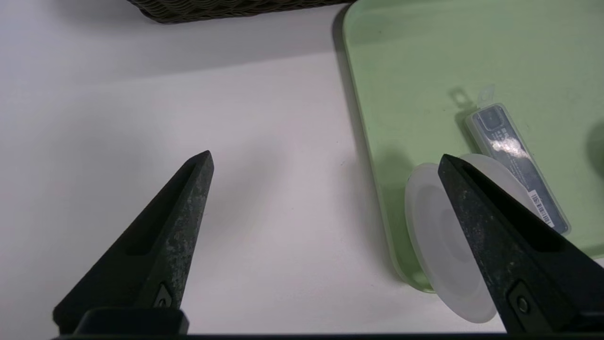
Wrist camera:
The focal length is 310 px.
Is it point (362, 298) or point (172, 281) that's farther from the camera?

Point (362, 298)

Depth reading at point (432, 183), in m?

0.202 metres

In this picture, how far from the camera is point (409, 114), in m?

0.276 metres

How long would a straight line from point (376, 19) to point (409, 114) be, in m?

0.099 metres

What is the depth value of point (235, 87), in m?

0.271 metres

How far does point (362, 298) sit from point (311, 252), in m?

0.056 metres

Distance of point (432, 183) relative to point (172, 281), in m?

0.173 metres

